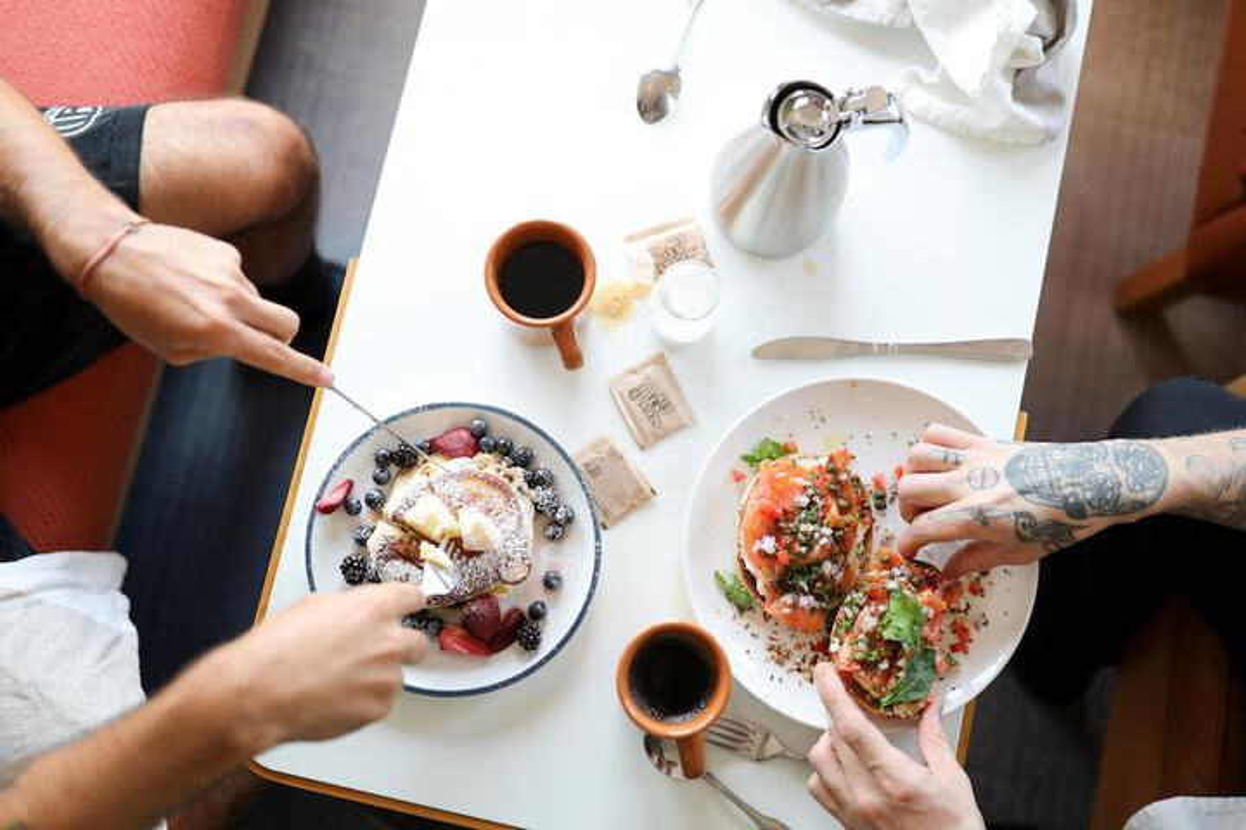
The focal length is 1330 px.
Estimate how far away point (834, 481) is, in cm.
101.4
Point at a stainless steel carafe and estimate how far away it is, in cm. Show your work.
Position in the image: (795, 165)
Edge pixels: (725, 236), (881, 87)
Size in the image = sqrt((881 - 725)^2 + (236 - 87)^2) = 216 px
Real size: about 16.0 cm
Distance = focal length * real size / size in the image = 1330 * 16.0 / 216 = 98.5 cm
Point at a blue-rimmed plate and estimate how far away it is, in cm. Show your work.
Position in the image: (545, 552)
Edge pixels: (352, 445), (573, 635)
Size in the image = sqrt((573 - 352)^2 + (635 - 445)^2) = 291 px
Real size: about 22.2 cm
Distance = focal length * real size / size in the image = 1330 * 22.2 / 291 = 101.5 cm
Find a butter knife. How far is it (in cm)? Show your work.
Position in the image: (892, 348)
Edge pixels: (753, 351), (1030, 348)
Size in the image = sqrt((1030 - 753)^2 + (351 - 348)^2) = 277 px
Real size: about 22.2 cm
Distance = focal length * real size / size in the image = 1330 * 22.2 / 277 = 106.6 cm
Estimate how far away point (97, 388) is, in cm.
121.0
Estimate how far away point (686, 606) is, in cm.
104.1
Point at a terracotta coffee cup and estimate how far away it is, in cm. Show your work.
Position in the image: (675, 687)
Edge pixels: (661, 623), (694, 777)
Size in the image = sqrt((694 - 661)^2 + (777 - 623)^2) = 157 px
Real size: about 11.6 cm
Distance = focal length * real size / size in the image = 1330 * 11.6 / 157 = 98.3 cm
